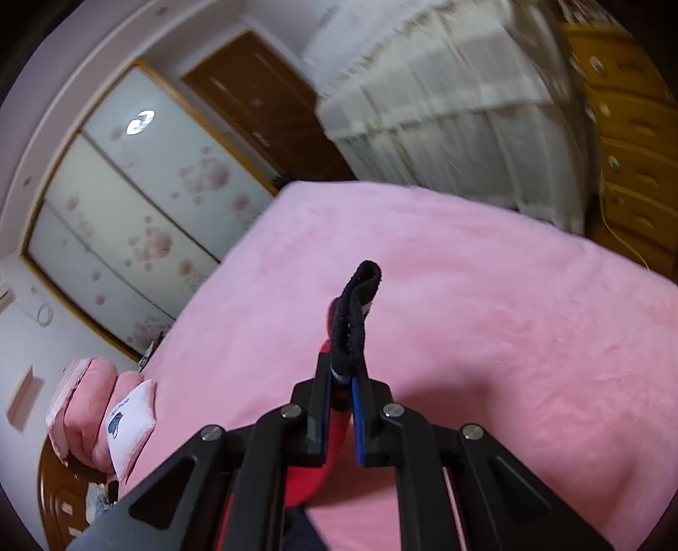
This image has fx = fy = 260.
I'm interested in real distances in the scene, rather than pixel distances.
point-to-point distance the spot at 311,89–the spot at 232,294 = 243.2 cm.
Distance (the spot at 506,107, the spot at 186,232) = 213.5 cm.
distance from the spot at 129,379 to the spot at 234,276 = 104.1 cm.
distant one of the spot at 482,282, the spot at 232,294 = The spot at 232,294.
